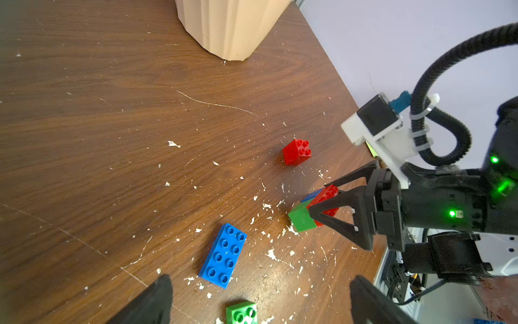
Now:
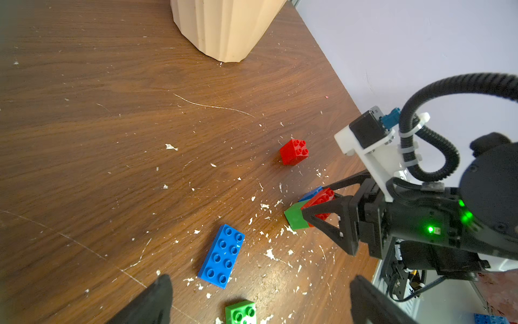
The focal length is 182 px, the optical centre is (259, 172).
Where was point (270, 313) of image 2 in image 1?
[271, 314]
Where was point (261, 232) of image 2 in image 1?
[263, 232]
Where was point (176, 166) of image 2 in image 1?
[179, 164]
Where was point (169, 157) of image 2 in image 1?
[171, 154]
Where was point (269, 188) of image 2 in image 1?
[271, 187]
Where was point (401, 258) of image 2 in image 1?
[402, 261]
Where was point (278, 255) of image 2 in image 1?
[280, 255]
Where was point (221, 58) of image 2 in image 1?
[225, 57]
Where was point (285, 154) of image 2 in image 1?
[288, 154]
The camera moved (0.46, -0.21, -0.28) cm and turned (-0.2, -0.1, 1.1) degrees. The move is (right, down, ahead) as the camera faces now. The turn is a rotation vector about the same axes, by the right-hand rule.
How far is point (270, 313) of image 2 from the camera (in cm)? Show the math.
Match in image 1: (271, 314)
Lens distortion: small, but non-square pixels can throw off triangulation
Depth by eye ~ 24.4 cm
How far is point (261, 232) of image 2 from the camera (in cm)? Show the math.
Match in image 1: (263, 232)
Lens distortion: small
Corrected for the turn = (263, 232) rotated by (0.2, 0.1, -1.1) degrees = (264, 231)
Shift in x = 264 - 261 = 3 px, too small to triangulate
Depth by eye ~ 27.7 cm
